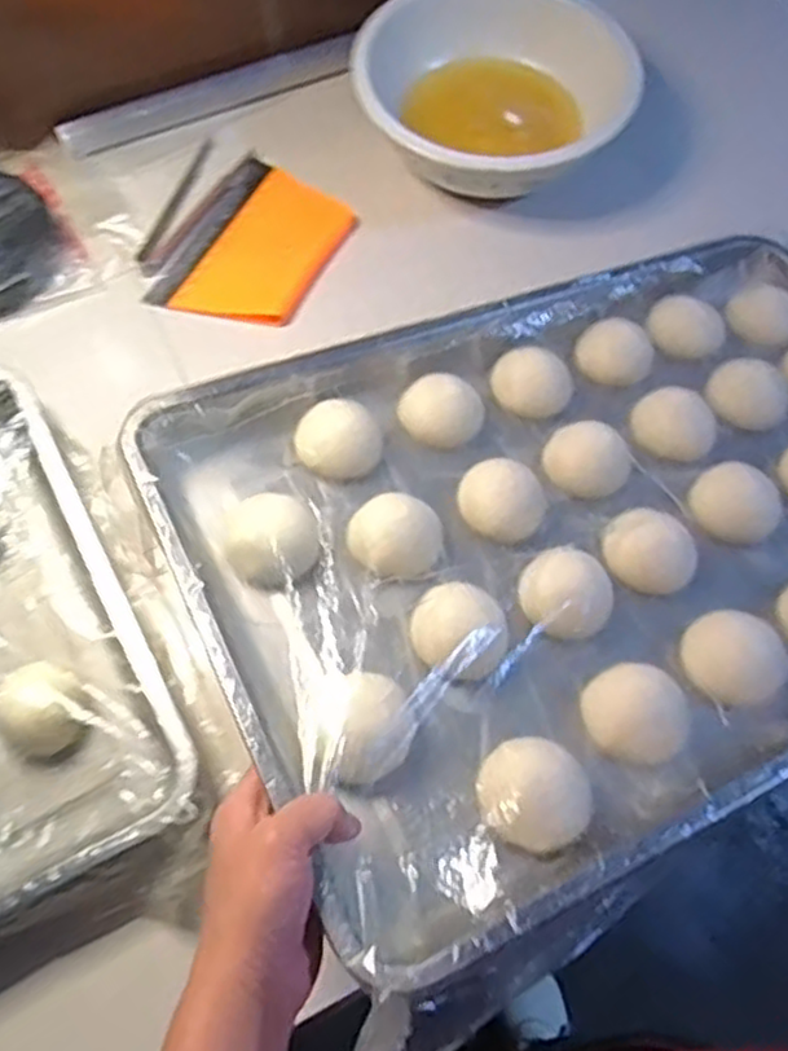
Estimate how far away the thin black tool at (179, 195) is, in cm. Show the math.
Edge pixels: (212, 138), (139, 264)
Physical size across the view: about 13.7 cm
Size in pixels = sqrt((212 - 139)^2 + (264 - 138)^2) = 146 px
Focal length: about 850 px
Depth = focal length * physical size / size in pixels = 850 * 13.7 / 146 = 79.8 cm
